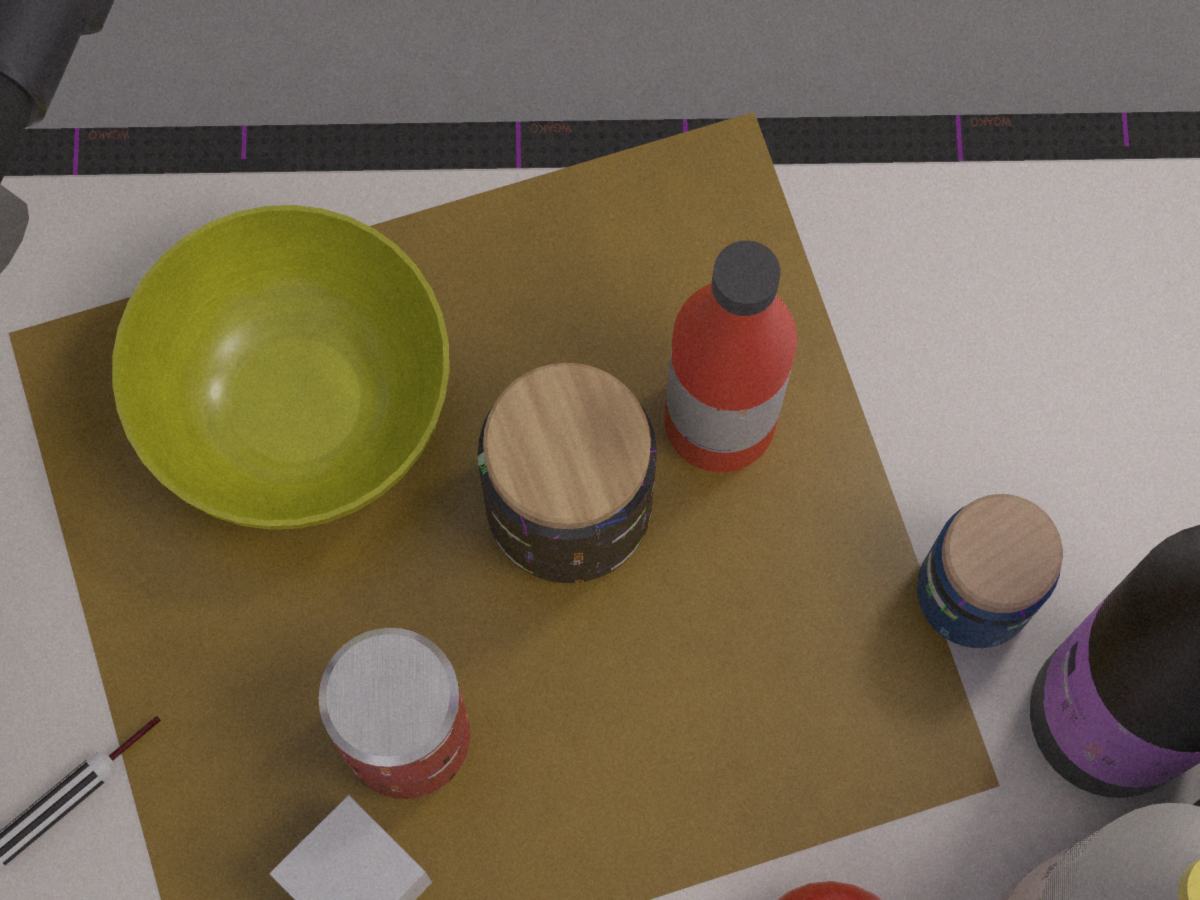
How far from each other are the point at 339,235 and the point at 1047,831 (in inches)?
18.87

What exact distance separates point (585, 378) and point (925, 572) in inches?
8.17

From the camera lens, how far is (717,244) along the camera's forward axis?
4.385 ft

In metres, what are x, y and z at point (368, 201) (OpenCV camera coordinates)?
(-0.127, -0.137, 1.343)

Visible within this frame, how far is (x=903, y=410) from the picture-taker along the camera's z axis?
1312 millimetres

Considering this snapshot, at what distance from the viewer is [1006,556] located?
46.91 inches

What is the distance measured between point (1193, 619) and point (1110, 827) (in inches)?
3.70

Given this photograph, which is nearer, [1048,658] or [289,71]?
[1048,658]

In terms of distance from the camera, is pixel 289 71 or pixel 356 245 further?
pixel 289 71

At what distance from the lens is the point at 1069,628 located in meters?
1.280

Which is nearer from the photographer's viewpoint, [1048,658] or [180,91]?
[1048,658]

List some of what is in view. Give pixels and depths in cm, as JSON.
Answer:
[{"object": "jar", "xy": [990, 570], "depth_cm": 119.0}, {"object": "block", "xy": [350, 862], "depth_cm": 119.2}]

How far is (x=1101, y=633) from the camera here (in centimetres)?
109.1

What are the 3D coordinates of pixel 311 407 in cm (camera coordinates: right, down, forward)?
(-15.4, -2.3, 130.6)

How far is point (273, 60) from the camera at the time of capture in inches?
75.10

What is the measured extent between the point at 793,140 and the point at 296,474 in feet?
2.771

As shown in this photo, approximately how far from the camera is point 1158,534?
129.4cm

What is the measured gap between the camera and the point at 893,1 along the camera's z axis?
1827 millimetres
